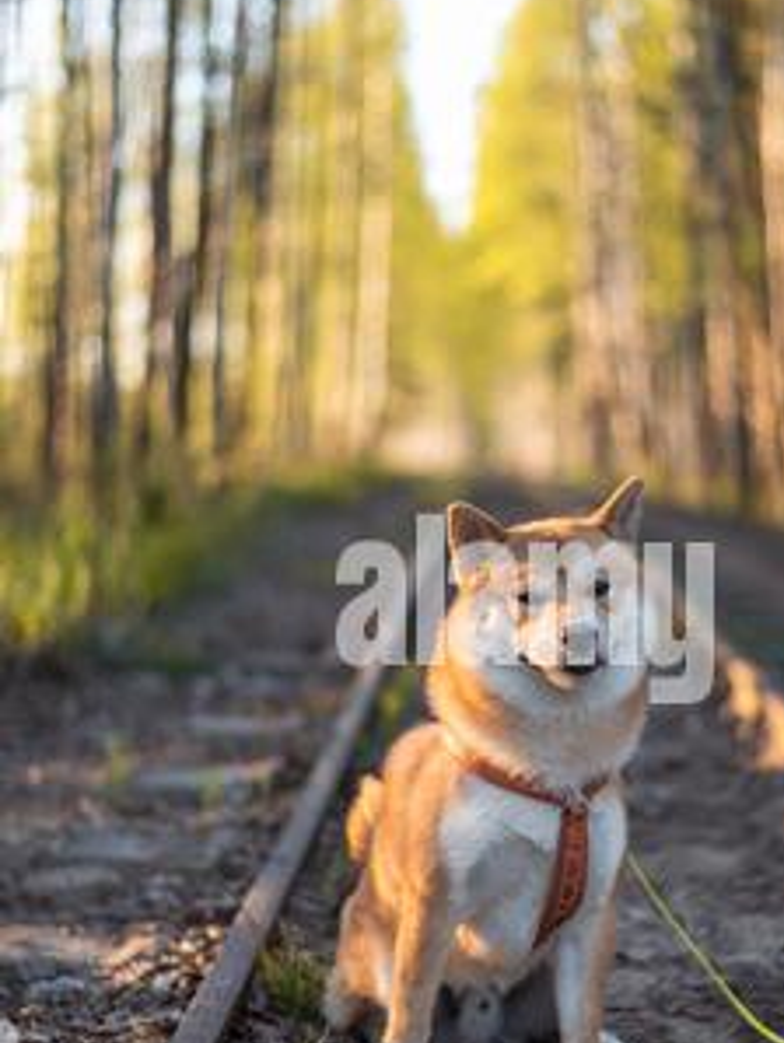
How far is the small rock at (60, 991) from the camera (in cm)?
526.2
